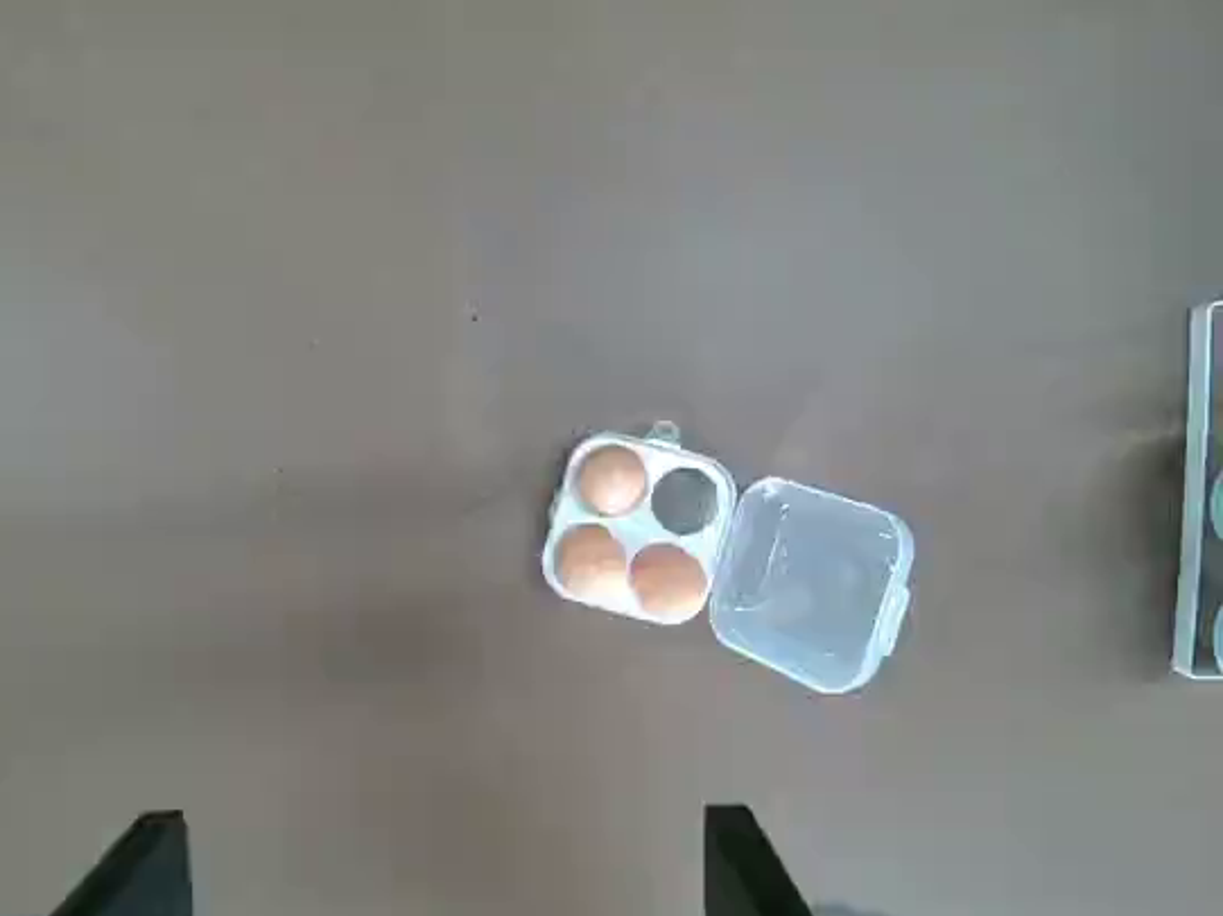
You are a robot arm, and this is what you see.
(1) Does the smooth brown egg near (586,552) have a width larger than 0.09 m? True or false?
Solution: false
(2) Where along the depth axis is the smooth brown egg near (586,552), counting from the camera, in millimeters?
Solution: 517 mm.
